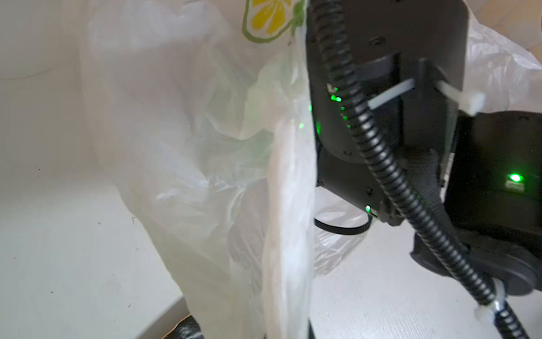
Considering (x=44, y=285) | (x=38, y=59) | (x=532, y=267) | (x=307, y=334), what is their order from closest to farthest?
1. (x=307, y=334)
2. (x=532, y=267)
3. (x=44, y=285)
4. (x=38, y=59)

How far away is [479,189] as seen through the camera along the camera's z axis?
13.8cm

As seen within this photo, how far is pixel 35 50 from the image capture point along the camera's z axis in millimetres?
325

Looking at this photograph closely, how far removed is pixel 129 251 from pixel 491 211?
0.955ft

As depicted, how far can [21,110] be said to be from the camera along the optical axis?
30.6 centimetres

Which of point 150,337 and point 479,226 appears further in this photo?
point 150,337

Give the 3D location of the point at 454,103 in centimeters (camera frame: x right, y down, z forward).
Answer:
(6.9, -2.3, 10.7)

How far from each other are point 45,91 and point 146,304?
22.0 cm

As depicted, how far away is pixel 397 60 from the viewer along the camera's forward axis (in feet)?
0.341

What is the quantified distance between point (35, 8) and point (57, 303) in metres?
0.282

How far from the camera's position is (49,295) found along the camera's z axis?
0.274 metres

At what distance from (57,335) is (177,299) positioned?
0.094m

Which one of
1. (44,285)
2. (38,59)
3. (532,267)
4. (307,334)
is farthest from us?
(38,59)

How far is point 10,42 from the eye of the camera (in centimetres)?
32.0

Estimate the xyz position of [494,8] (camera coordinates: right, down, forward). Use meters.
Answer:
(0.457, -0.306, 0.576)

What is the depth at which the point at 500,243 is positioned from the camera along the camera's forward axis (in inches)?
5.01

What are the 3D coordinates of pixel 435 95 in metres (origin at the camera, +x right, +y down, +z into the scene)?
(0.061, -0.025, 0.107)

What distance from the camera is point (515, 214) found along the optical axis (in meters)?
0.123

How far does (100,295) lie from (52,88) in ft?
0.643

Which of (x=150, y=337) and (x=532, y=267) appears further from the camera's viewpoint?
(x=150, y=337)

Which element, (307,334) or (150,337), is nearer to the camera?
(307,334)

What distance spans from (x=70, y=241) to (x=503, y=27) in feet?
2.570

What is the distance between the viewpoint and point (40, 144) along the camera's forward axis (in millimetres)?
302
